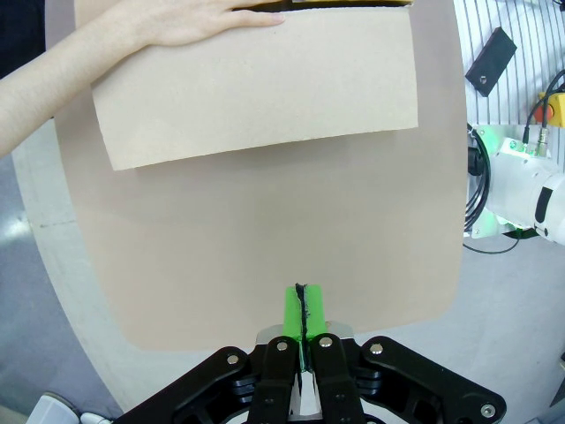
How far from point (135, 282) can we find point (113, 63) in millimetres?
347

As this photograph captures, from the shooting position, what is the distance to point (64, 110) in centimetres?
37.2

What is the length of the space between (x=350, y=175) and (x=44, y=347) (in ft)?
7.73

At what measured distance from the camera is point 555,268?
53.81 inches

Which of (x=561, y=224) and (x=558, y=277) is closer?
(x=561, y=224)

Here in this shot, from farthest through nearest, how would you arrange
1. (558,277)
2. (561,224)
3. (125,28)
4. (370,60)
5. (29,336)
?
(29,336), (558,277), (561,224), (370,60), (125,28)

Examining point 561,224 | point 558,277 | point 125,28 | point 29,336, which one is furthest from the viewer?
point 29,336

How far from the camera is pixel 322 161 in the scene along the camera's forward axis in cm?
41.4

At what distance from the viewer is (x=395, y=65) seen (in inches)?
10.83

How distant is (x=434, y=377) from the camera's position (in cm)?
10.3

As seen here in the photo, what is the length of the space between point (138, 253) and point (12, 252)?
165.6 cm

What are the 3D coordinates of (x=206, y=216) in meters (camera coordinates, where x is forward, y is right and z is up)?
(0.437, -0.113, 0.012)

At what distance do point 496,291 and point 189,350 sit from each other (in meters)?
1.54

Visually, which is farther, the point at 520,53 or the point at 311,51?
the point at 520,53

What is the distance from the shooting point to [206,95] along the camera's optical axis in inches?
11.23

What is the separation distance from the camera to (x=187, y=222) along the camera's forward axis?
1.440ft

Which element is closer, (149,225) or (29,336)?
(149,225)

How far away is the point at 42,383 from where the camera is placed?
182.7 centimetres

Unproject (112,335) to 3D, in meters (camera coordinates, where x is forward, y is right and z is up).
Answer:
(1.582, -1.006, -0.635)

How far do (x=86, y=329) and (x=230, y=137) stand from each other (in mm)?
1842

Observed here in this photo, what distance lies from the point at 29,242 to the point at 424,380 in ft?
6.33

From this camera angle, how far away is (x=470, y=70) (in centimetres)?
48.1

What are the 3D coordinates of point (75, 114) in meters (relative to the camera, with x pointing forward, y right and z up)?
(0.374, -0.307, 0.162)
